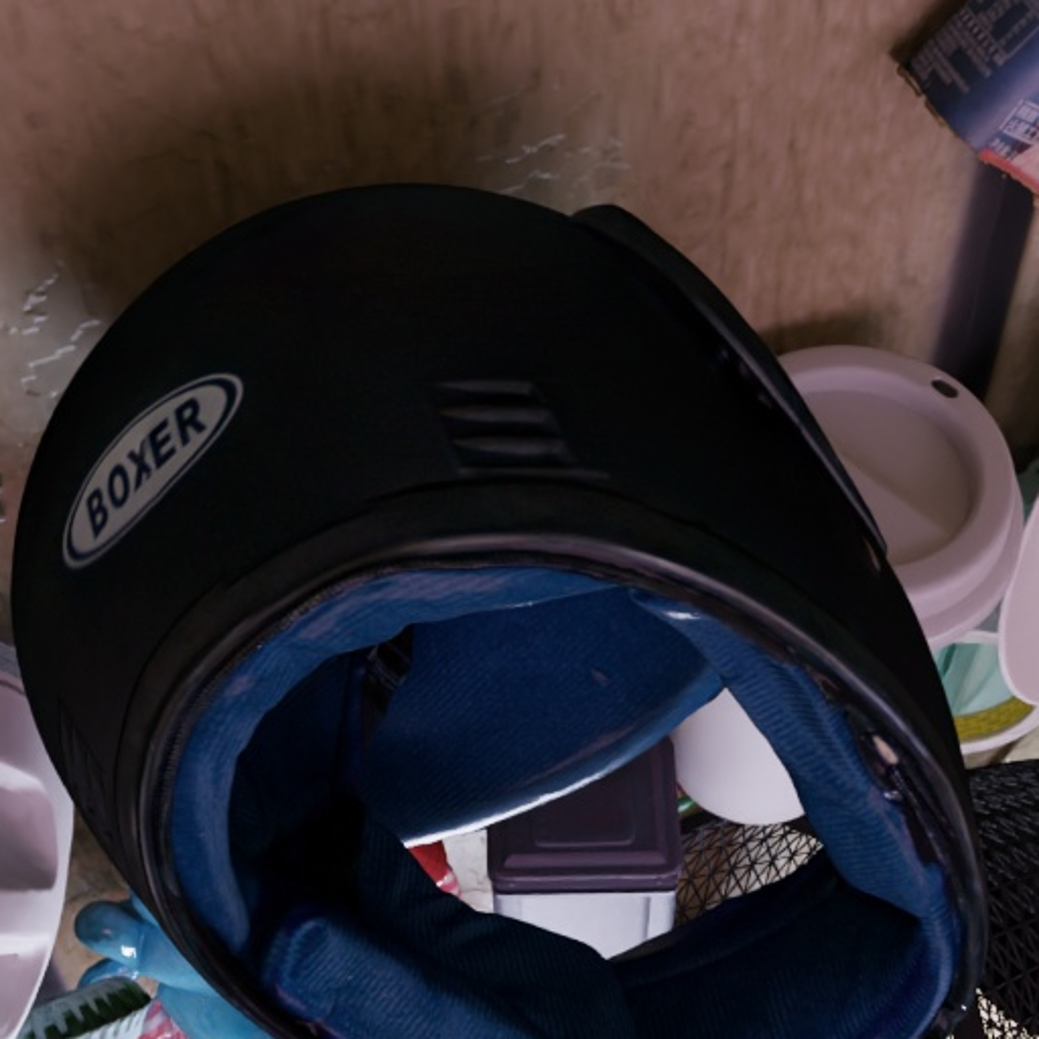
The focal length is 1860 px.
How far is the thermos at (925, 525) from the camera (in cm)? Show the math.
Opposite edges: (896, 353), (757, 826)
Physical span across the view ≈ 20.3 cm
Apparent span = sqrt((896 - 757)^2 + (826 - 353)^2) = 493 px
Depth = focal length * physical span / apparent span = 1860 * 20.3 / 493 = 76.6 cm
